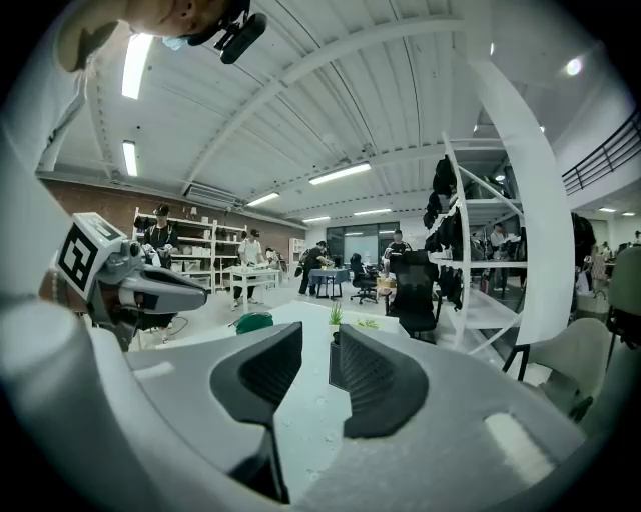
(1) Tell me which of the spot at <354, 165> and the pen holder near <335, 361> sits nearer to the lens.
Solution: the pen holder near <335, 361>
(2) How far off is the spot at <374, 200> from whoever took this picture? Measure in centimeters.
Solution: 413 cm
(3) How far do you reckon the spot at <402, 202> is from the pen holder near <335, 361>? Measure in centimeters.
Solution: 464 cm
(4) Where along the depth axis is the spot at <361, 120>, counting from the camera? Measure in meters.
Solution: 1.59 m
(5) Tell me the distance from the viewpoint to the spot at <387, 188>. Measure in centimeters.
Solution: 351 cm
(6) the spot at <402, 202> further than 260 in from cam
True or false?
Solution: false
